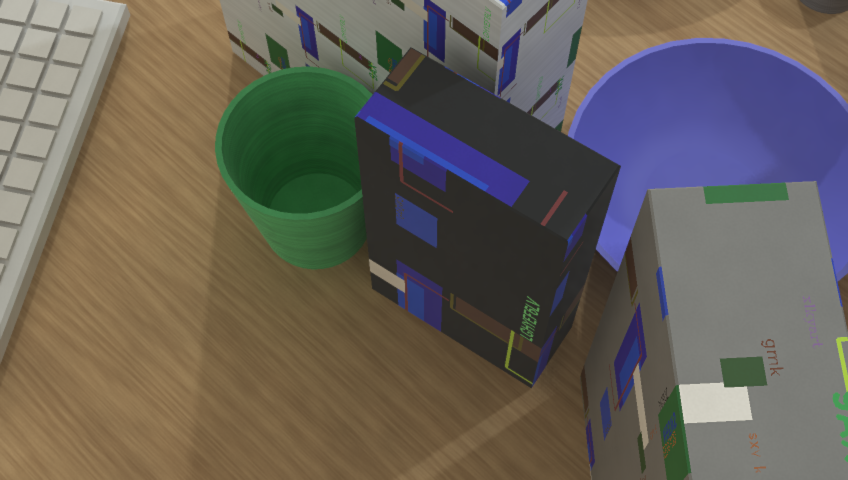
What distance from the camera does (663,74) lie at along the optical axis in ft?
2.069

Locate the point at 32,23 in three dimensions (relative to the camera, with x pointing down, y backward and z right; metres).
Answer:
(-0.116, -0.658, -0.209)

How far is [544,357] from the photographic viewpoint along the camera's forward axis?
568 mm

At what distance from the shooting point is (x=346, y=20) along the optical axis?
536 mm

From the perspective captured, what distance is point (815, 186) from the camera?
1.348ft

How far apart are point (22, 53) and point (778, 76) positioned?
39.3 cm

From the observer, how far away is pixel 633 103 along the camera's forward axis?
0.631 meters

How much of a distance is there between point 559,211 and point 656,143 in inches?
8.47

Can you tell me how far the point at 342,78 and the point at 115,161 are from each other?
0.487 feet

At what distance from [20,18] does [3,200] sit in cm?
10.9

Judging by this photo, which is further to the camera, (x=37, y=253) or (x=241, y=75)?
(x=241, y=75)

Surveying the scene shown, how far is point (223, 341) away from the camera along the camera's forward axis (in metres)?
0.601

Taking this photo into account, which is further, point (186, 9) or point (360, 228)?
point (186, 9)

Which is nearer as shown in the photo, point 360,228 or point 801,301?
point 801,301

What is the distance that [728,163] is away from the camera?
63.7 cm

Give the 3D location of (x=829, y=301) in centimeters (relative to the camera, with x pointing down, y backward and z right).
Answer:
(2.0, -39.4, 13.0)

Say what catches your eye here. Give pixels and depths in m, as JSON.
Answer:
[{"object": "cup", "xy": [297, 163], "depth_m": 0.624}]

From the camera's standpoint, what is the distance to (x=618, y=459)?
0.494 m
